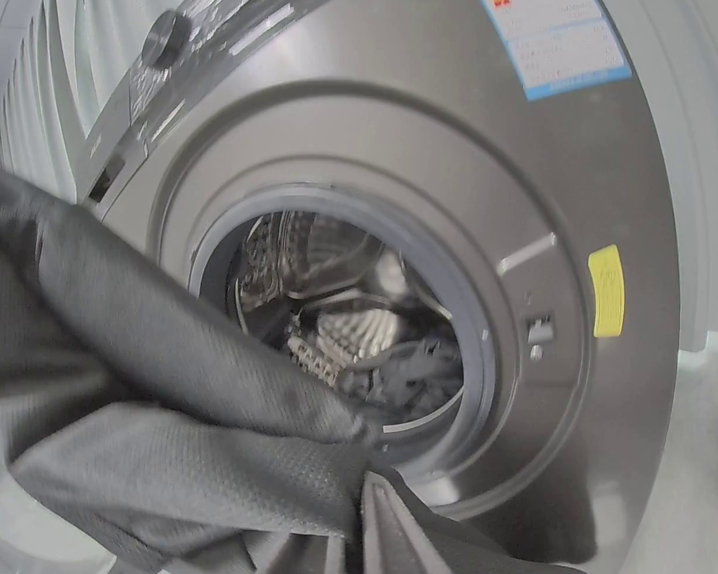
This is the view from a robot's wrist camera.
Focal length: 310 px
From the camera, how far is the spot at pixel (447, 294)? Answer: Approx. 20.2 cm
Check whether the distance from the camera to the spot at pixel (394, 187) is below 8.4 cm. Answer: No
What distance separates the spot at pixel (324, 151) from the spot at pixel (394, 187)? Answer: Approx. 5.7 cm
